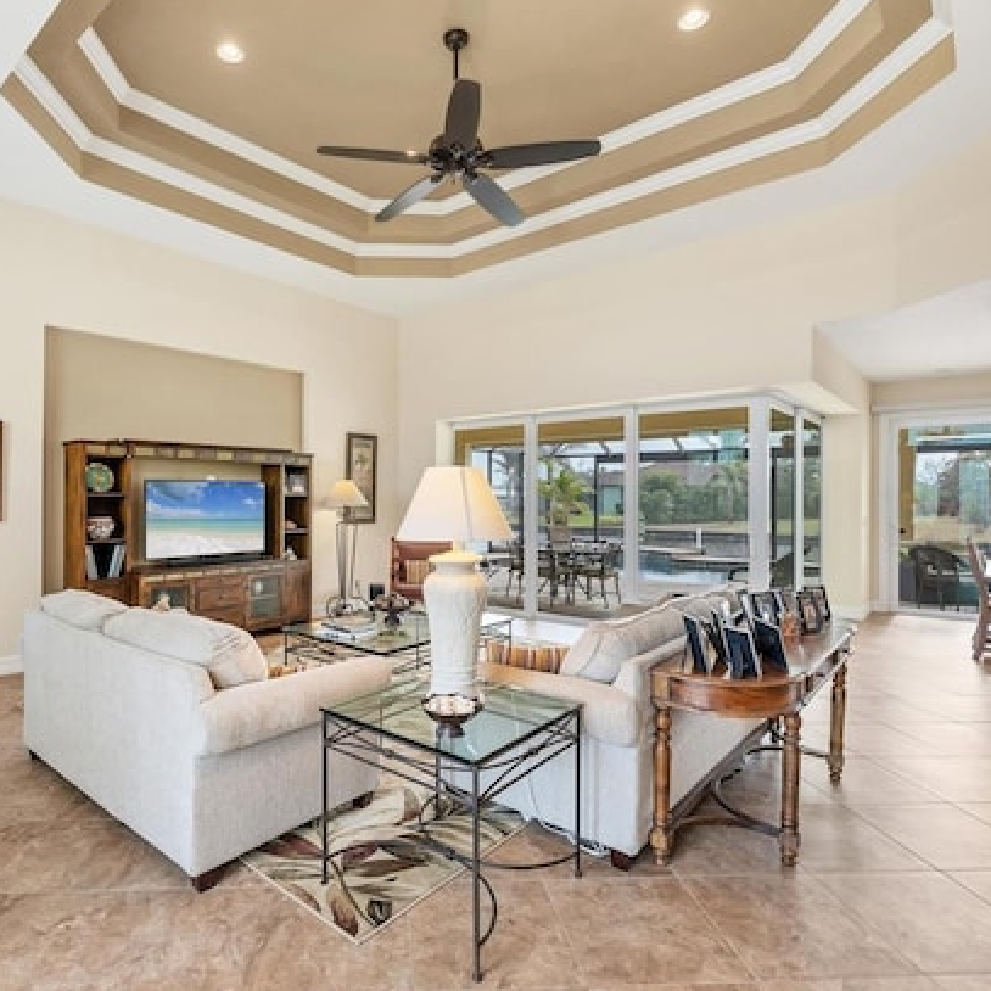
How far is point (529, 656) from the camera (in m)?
2.880
